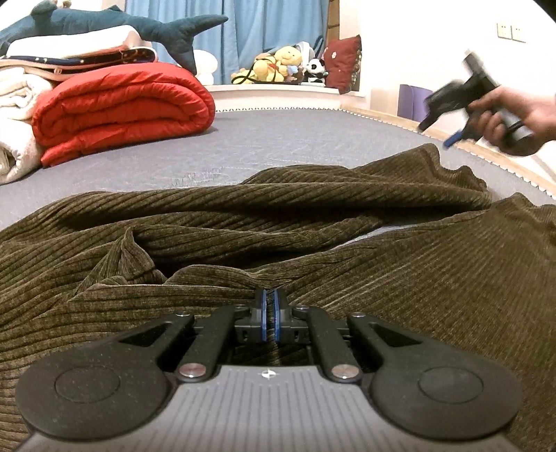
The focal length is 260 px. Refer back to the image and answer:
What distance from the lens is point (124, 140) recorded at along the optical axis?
2.166 feet

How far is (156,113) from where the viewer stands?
650 mm

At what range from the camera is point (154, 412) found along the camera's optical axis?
4.2 centimetres

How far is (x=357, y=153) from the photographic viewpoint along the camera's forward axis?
1.846ft

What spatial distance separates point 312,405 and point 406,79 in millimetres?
1789

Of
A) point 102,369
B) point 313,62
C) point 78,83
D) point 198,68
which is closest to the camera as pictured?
point 102,369

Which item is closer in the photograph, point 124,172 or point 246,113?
point 124,172

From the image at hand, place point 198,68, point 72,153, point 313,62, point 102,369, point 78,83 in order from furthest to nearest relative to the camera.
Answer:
1. point 313,62
2. point 198,68
3. point 72,153
4. point 78,83
5. point 102,369

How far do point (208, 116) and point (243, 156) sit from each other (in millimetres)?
312

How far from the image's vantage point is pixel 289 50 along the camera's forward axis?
132.9 centimetres

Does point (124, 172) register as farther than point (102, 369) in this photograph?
Yes

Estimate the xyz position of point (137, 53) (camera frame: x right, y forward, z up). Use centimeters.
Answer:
(-43.6, 59.0, 57.9)

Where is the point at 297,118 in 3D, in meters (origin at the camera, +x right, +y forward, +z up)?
(0.100, 1.018, 0.490)

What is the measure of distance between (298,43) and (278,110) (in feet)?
2.933

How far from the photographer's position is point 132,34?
1.890ft

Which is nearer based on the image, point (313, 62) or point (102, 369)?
point (102, 369)

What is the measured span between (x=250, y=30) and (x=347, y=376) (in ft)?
7.307

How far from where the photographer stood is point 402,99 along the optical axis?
3.867 ft

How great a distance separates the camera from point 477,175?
19.59 inches

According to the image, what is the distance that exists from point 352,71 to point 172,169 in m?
1.348

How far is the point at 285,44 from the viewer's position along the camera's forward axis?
1.716 metres

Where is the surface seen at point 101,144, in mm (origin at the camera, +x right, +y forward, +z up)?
(-527, 629, 273)

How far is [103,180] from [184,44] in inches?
24.27
